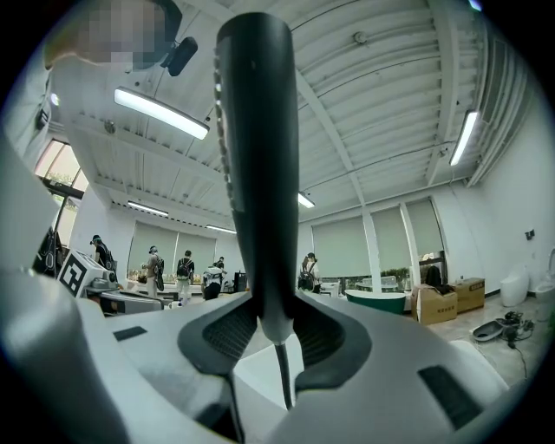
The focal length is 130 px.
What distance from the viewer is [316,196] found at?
2990 mm

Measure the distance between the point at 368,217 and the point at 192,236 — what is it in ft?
18.482

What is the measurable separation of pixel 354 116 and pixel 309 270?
2515mm

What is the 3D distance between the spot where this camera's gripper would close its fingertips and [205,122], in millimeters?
1917

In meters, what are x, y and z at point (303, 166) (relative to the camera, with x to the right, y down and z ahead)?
(0.419, -0.997, 2.046)

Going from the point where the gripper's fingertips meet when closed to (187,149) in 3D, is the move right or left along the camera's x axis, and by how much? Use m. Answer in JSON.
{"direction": "left", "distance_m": 1.318}

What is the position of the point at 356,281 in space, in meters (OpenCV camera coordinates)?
(1.976, 1.390, 2.849)

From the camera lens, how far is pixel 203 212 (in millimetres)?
3387

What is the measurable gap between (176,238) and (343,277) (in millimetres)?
5388

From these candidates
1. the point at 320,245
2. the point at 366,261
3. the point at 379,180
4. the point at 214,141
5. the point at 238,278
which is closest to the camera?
the point at 214,141

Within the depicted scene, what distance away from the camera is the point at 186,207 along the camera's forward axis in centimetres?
303.1

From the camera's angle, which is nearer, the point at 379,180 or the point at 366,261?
the point at 379,180

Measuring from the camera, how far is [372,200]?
2683 millimetres

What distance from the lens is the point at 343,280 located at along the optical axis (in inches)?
120.09

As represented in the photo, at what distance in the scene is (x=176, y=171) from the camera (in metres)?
1.909

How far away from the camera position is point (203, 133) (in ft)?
3.643

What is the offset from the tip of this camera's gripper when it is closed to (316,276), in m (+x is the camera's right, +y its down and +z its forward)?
(0.770, 0.930, 2.306)

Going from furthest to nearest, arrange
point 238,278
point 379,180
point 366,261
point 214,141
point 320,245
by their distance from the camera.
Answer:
point 238,278, point 320,245, point 366,261, point 379,180, point 214,141

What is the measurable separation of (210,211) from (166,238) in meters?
2.025

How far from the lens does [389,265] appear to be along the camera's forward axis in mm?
2385

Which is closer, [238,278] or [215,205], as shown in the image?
[215,205]

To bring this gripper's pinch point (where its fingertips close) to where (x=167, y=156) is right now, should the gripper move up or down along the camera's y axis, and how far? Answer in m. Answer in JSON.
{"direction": "up", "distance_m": 1.052}

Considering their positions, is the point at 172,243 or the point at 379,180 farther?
the point at 172,243

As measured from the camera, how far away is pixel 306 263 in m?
2.532

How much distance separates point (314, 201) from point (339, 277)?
2107mm

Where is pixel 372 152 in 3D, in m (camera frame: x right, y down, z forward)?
(1.484, -1.160, 1.633)

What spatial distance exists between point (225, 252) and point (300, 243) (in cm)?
303.3
